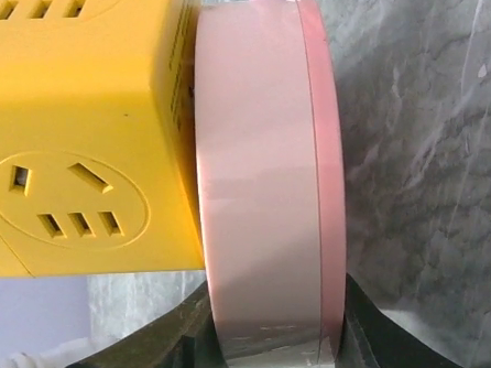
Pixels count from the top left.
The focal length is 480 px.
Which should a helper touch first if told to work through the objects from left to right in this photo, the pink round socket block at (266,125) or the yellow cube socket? the yellow cube socket
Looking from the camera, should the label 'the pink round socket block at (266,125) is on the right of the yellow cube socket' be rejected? no
